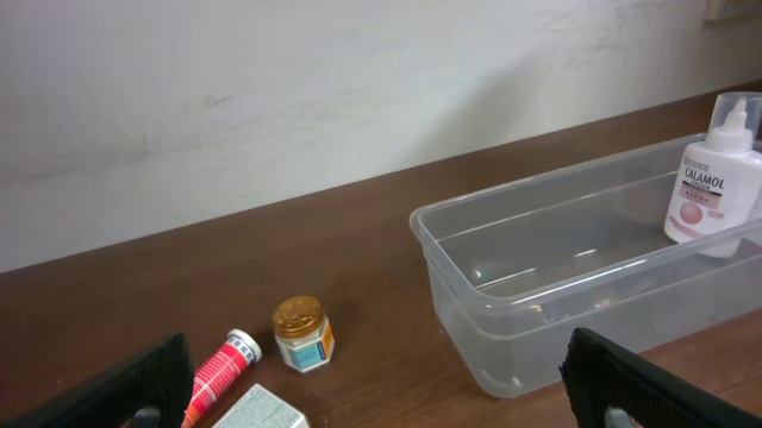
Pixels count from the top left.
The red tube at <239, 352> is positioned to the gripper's left.
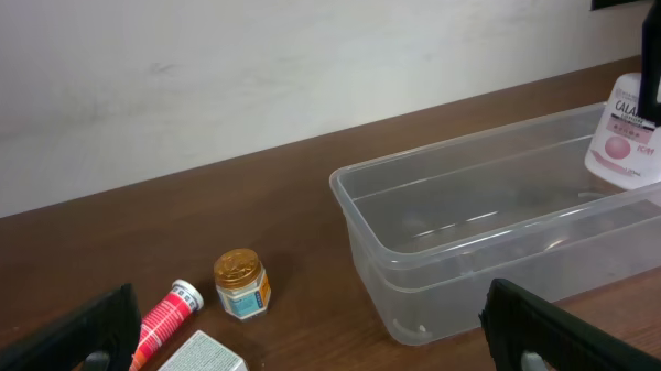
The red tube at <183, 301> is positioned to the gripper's left.
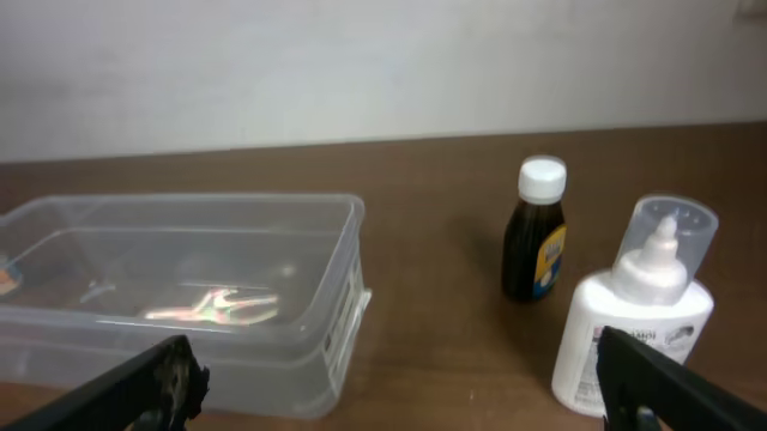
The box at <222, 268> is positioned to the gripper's left.
